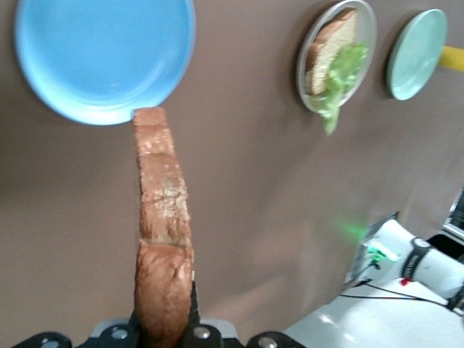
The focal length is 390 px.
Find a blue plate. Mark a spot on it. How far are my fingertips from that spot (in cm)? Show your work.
Where the fingertips would meet: pixel (169, 302), depth ≈ 16.4 cm
Blue plate: pixel (105, 17), depth ≈ 42.1 cm
Forward = object depth − fingertip depth = 42.1 − 16.4 = 25.7 cm
Right of the fingertips ≈ -8.5 cm
Down from the fingertips ≈ -20.8 cm
Straight-line distance = √(forward² + right² + down²) = √(25.7² + (-8.5)² + (-20.8)²) = 34.1 cm
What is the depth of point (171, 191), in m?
0.140
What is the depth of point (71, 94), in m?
0.430
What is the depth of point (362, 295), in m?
1.271
